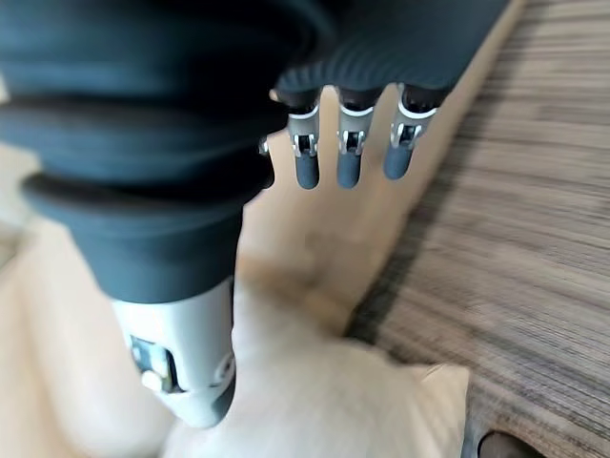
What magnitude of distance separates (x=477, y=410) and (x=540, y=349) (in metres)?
0.121

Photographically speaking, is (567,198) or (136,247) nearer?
(136,247)

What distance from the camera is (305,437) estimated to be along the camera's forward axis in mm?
237

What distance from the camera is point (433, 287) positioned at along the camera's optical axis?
1.670 feet

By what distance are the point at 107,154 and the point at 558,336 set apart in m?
0.551

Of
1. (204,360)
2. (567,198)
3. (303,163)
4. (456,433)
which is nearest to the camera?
(204,360)

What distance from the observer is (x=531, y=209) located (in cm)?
48.1

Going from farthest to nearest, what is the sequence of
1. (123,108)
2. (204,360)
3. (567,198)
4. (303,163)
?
(567,198) > (303,163) > (204,360) > (123,108)

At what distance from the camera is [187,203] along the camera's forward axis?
0.049 metres

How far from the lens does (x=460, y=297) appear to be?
48.3cm

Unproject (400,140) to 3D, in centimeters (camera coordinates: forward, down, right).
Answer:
(15.4, -5.3, 5.6)

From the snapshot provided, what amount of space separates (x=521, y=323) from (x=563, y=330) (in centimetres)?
4.7

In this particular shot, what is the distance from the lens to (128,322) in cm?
6.1

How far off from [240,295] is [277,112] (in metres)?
0.232

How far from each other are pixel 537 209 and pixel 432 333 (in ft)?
0.842

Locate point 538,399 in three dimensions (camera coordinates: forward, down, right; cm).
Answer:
(39.3, 20.4, 32.5)

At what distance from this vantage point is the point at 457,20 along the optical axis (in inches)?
2.50

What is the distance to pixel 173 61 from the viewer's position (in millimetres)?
42

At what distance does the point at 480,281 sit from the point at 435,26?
50.5 centimetres

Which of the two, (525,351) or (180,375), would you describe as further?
(525,351)

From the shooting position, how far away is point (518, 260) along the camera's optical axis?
0.464 metres

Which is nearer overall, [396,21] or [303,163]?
[396,21]

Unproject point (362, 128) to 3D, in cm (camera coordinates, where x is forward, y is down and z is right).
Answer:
(14.6, -5.6, 3.5)
